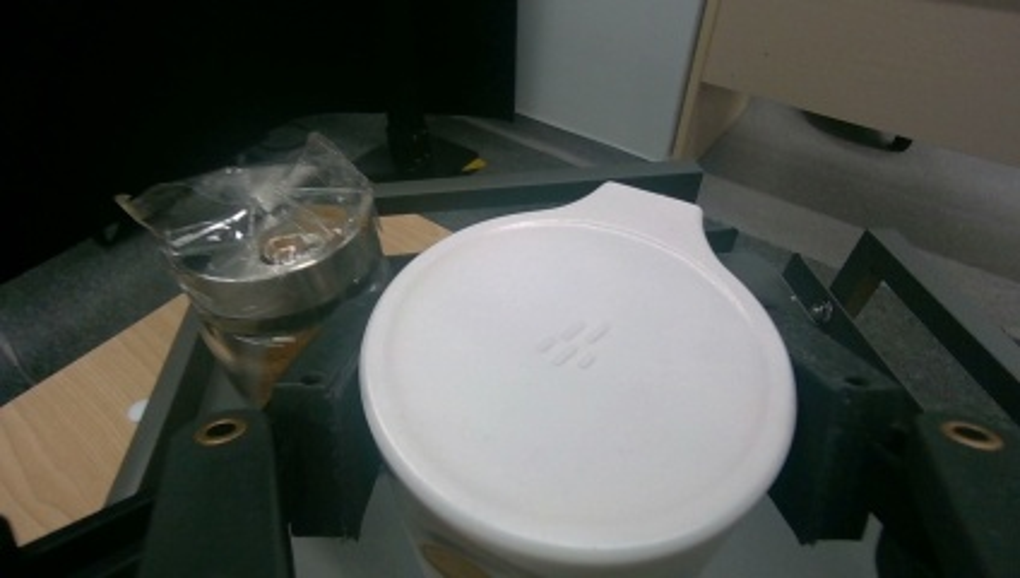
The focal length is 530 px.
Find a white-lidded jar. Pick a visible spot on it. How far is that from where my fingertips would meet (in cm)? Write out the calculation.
Where the fingertips would meet: pixel (550, 319), depth ≈ 11.2 cm
White-lidded jar: pixel (578, 386), depth ≈ 7.5 cm
Ahead = object depth − fingertip depth = 7.5 − 11.2 = -3.7 cm
Right of the fingertips ≈ 0.1 cm
Down from the fingertips ≈ 0.7 cm
Distance = √(ahead² + right² + down²) = √((-3.7)² + 0.1² + 0.7²) = 3.8 cm
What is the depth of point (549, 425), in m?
0.07
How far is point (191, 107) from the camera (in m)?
1.30
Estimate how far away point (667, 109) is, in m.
1.58
